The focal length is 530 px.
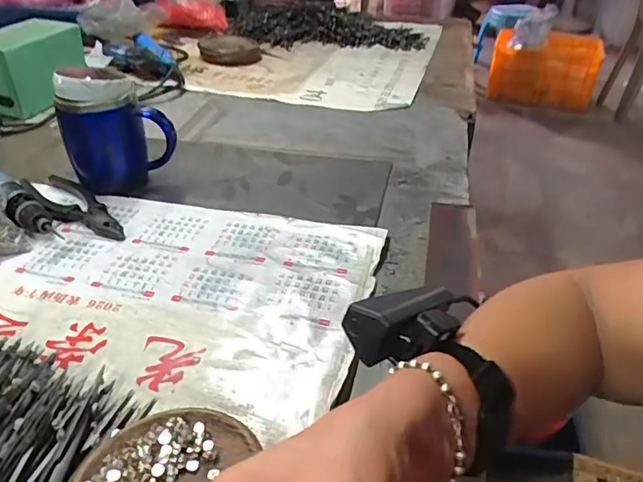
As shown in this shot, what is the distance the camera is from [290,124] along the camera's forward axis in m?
0.777

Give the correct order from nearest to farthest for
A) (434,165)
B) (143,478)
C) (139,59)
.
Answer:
(143,478) < (434,165) < (139,59)

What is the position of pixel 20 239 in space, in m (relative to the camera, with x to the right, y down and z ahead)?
(-0.294, -0.002, 0.519)

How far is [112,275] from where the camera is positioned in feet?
1.617

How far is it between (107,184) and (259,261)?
23.1 centimetres

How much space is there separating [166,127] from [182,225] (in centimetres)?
11.4

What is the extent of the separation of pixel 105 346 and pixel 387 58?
830 mm

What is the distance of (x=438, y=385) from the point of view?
255mm

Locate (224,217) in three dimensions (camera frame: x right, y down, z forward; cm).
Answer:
(-10.3, -2.5, 56.5)

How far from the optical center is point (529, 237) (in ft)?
5.885

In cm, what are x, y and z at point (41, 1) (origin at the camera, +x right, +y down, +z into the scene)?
(-53.8, -46.0, 102.1)

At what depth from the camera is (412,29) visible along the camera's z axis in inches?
44.86

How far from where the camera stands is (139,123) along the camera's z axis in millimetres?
578

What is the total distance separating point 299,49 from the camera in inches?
43.16

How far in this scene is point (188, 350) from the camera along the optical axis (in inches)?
16.40

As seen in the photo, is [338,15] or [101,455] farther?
[338,15]

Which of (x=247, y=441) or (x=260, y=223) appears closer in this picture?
(x=247, y=441)

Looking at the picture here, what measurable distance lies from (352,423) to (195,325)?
0.822ft

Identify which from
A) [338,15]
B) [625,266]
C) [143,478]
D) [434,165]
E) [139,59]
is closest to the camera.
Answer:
[143,478]

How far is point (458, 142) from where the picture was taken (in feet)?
2.351

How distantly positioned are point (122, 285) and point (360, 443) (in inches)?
13.42

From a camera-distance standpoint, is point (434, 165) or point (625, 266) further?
point (434, 165)

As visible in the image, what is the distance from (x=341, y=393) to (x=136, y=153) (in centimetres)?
38.1
